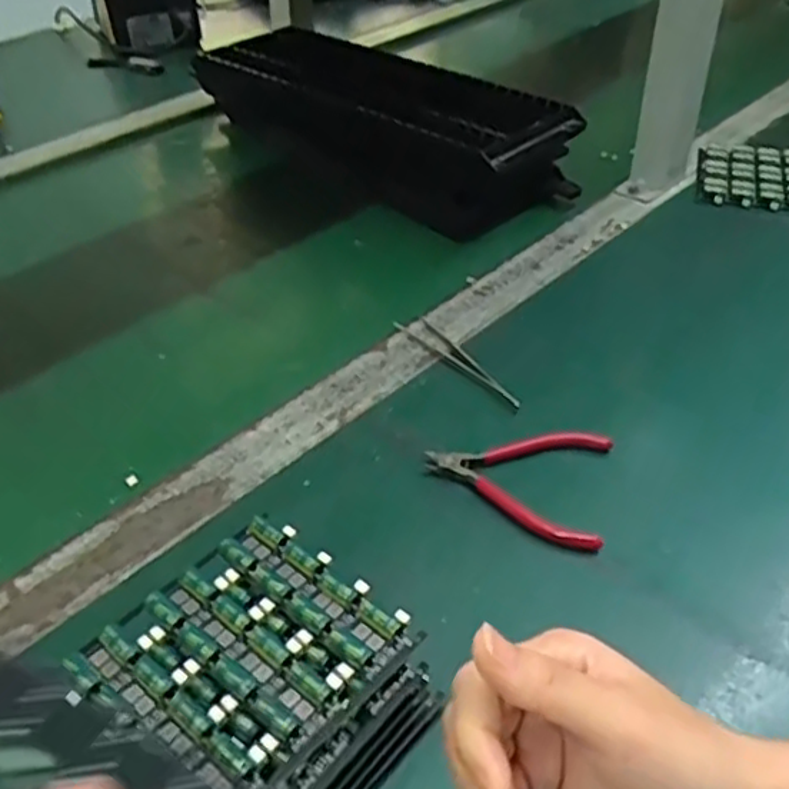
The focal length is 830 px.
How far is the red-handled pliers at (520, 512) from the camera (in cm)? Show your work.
Edge pixels: (426, 453), (601, 547)
Physical size across the view ≈ 12.3 cm
Size in the image = √((601 − 426)² + (547 − 453)²) = 199 px
Depth = focal length × physical size / size in the image = 830 × 12.3 / 199 = 51.3 cm
